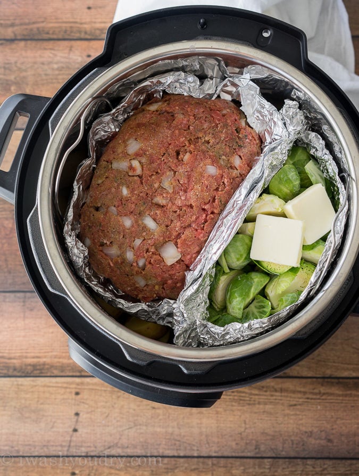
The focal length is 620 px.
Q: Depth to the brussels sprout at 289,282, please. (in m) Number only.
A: 0.459
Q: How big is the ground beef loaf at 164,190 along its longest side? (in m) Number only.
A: 0.159
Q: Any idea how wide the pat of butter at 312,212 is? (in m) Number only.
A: 0.039
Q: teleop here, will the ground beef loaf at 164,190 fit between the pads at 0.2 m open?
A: yes
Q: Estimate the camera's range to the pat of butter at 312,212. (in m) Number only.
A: 0.457
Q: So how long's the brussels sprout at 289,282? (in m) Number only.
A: 0.042
